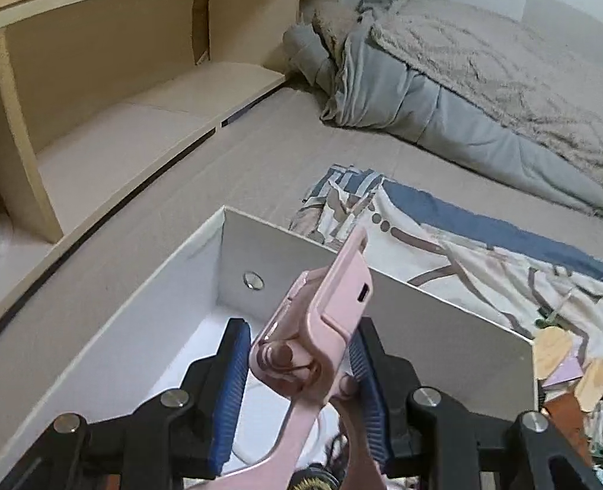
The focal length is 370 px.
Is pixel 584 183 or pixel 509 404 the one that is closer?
pixel 509 404

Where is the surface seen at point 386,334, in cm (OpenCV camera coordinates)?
(6.6, 7.0, 27.3)

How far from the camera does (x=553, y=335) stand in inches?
12.78

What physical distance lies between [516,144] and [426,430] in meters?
0.712

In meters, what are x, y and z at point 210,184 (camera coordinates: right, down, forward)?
(-0.128, -0.085, 0.497)

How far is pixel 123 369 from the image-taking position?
20.3 centimetres

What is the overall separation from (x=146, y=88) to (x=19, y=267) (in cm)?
52.7

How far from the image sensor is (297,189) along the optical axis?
512 mm

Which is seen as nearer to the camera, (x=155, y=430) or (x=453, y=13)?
(x=155, y=430)

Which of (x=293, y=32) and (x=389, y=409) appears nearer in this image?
(x=389, y=409)

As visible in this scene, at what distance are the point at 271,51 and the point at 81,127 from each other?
1.581ft

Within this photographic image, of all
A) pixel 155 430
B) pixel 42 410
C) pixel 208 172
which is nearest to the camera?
pixel 155 430

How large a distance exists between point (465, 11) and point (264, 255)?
836mm

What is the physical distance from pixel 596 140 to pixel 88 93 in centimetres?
102.5

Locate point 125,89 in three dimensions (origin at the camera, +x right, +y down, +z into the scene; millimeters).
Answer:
(-361, -318, 637)

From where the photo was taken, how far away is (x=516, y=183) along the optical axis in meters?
0.620

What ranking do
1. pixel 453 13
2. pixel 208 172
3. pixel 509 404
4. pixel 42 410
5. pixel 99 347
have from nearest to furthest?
pixel 42 410 → pixel 99 347 → pixel 509 404 → pixel 208 172 → pixel 453 13

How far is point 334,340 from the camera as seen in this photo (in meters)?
0.091

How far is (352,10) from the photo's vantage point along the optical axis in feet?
2.351

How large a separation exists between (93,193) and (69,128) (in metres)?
0.242

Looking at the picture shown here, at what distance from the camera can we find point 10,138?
25.2 centimetres

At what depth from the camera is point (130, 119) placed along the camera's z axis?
0.576 m

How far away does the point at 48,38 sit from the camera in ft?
1.346
